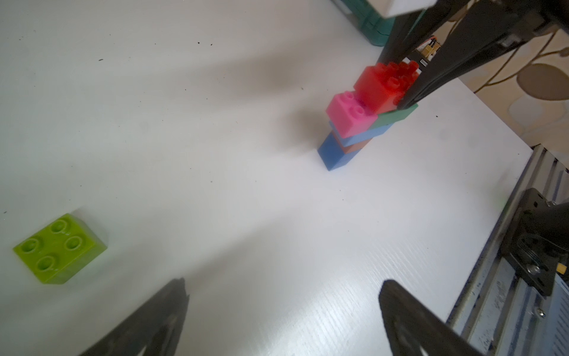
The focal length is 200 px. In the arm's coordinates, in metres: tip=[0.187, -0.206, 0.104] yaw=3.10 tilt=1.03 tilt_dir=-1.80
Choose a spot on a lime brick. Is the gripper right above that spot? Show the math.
Lime brick: pixel (60, 248)
Going straight down, the gripper lands at: (252, 294)
Offset right in the image ≈ -0.137 m
Offset up in the image ≈ 0.025 m
Image right, in the arm's axes = (cos(yaw), sin(yaw)) = (cos(3.10), sin(3.10)) = (-0.999, 0.042)
Image up, in the arm's axes = (-sin(yaw), cos(yaw)) = (-0.042, -0.999)
Move = offset right * image right + offset up * image up = -0.137 * (-0.999, 0.042) + 0.025 * (-0.042, -0.999) = (0.136, -0.031) m
Goal = tip + move = (0.187, -0.206) + (0.136, -0.031) = (0.323, -0.237) m
Distance to move = sqrt(0.136^2 + (-0.031)^2) = 0.139 m
Lined up (within 0.02 m)? 0.139 >= 0.02, so no
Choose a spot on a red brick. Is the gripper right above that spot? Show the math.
Red brick: pixel (381, 86)
Going straight down, the gripper lands at: (252, 294)
Offset right in the image ≈ 0.075 m
Offset up in the image ≈ 0.135 m
Image right, in the arm's axes = (cos(yaw), sin(yaw)) = (cos(3.10), sin(3.10)) = (-0.999, 0.042)
Image up, in the arm's axes = (-sin(yaw), cos(yaw)) = (-0.042, -0.999)
Move = offset right * image right + offset up * image up = 0.075 * (-0.999, 0.042) + 0.135 * (-0.042, -0.999) = (-0.081, -0.132) m
Goal = tip + move = (0.187, -0.206) + (-0.081, -0.132) = (0.106, -0.338) m
Distance to move = sqrt((-0.081)^2 + (-0.132)^2) = 0.155 m
Lined up (within 0.02 m)? 0.155 >= 0.02, so no
